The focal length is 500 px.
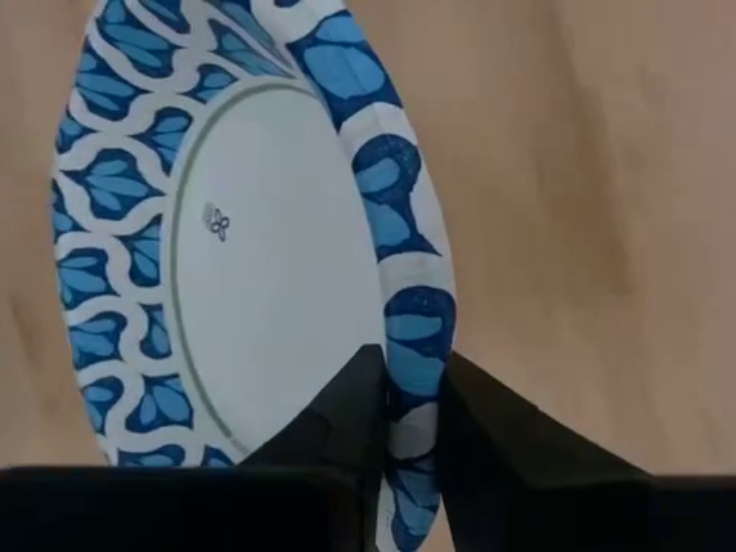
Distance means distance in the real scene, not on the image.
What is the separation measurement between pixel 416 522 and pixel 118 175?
13.1 cm

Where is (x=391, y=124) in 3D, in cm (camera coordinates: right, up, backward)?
(0.4, 2.5, -8.2)

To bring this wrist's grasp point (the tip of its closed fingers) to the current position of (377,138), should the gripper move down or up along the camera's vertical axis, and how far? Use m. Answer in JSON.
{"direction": "up", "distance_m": 0.042}

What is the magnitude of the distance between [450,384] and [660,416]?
120mm

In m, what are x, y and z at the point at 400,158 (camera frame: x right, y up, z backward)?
(0.005, 0.019, -0.082)

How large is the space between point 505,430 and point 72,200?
0.149 metres

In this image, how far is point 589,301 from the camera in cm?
16.8

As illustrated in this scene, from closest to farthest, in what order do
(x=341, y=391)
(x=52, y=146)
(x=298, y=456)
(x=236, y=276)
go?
(x=298, y=456) → (x=341, y=391) → (x=236, y=276) → (x=52, y=146)

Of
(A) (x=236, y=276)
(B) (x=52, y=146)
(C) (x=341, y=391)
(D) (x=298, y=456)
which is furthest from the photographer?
(B) (x=52, y=146)

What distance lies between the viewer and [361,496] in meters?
0.061

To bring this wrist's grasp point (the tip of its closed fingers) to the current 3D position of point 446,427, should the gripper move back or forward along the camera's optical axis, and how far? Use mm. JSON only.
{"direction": "back", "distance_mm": 23}

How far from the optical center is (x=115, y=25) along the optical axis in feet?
0.437

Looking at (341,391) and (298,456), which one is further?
(341,391)

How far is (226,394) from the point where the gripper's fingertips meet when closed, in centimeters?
6.9

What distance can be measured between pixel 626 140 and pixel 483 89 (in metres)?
0.048

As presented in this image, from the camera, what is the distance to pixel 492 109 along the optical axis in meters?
0.168

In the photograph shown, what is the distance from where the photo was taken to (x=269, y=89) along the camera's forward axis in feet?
0.420

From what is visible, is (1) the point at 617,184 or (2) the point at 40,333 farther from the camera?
(2) the point at 40,333

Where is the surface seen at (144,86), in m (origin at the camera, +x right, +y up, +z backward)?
(-0.064, 0.054, -0.141)

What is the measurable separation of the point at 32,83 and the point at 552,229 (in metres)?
0.229

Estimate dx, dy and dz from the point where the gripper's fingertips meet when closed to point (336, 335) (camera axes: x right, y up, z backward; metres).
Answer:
(-0.016, 0.004, -0.018)

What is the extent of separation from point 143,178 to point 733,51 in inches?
7.16

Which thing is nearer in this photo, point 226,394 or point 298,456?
point 298,456

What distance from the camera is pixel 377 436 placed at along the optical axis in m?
0.077

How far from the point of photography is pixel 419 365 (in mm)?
87

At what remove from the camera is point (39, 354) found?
0.236 m

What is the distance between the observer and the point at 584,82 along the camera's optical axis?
160 millimetres
